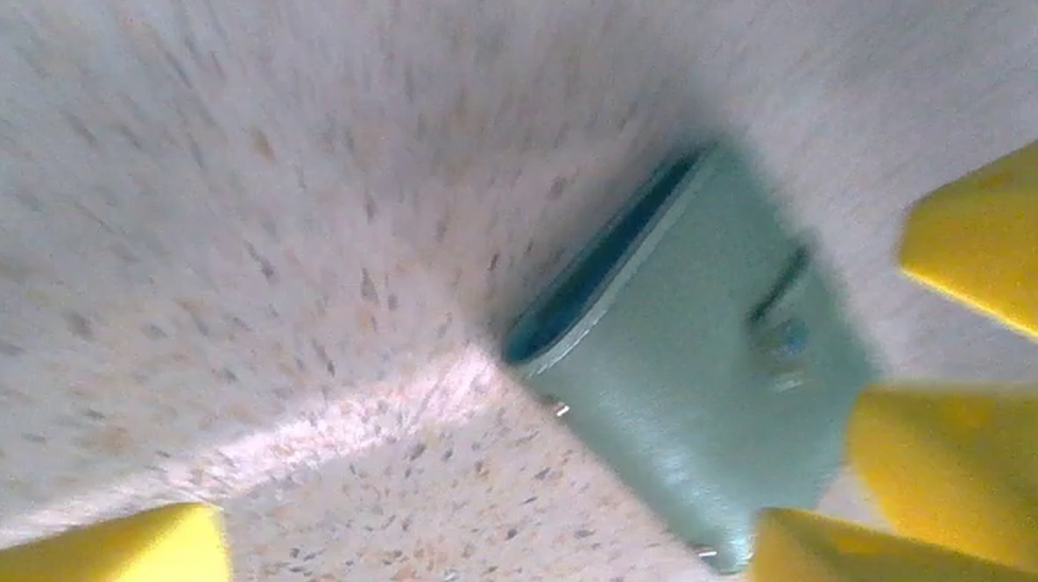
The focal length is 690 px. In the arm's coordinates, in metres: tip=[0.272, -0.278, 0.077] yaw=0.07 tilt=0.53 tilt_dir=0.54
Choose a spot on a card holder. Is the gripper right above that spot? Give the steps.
Card holder: pixel (703, 378)
Where the gripper would land: (341, 379)
Error right in the image ~ 0.088 m
Error up in the image ~ -0.008 m
Image right, in the arm's axes = (cos(yaw), sin(yaw)) = (cos(0.07), sin(0.07)) = (0.998, 0.070)
Image up, in the arm's axes = (-sin(yaw), cos(yaw)) = (-0.070, 0.998)
Move = error right * image right + error up * image up = 0.088 * (0.998, 0.070) + (-0.008) * (-0.070, 0.998) = (0.088, -0.002) m
Goal = tip + move = (0.272, -0.278) + (0.088, -0.002) = (0.360, -0.280) m
Length of the move = sqrt(0.088**2 + (-0.002)**2) = 0.088 m
Lined up (within 0.02 m)? 0.088 >= 0.02, so no
